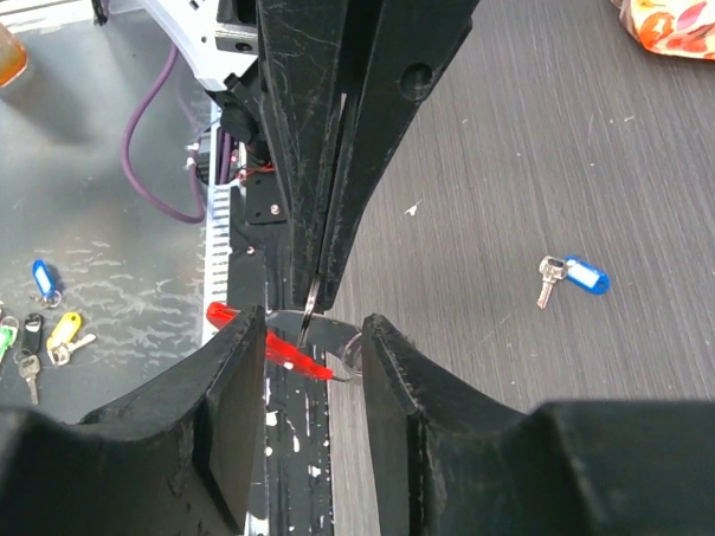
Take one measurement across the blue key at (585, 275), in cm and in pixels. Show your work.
Actual span ≈ 4.3 cm
Edges: (566, 264), (607, 288)
Span in the image = √((607 − 566)² + (288 − 264)²) = 48 px
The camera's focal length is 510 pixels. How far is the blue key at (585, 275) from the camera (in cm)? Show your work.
Distance from the camera = focal length × actual span ÷ span in the image = 510 × 4.3 ÷ 48 = 45.7 cm
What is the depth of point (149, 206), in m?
0.599
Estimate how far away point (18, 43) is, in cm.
68.6
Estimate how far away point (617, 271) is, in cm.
48.2
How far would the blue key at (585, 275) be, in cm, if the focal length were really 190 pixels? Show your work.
Distance from the camera = focal length × actual span ÷ span in the image = 190 × 4.3 ÷ 48 = 17.0 cm
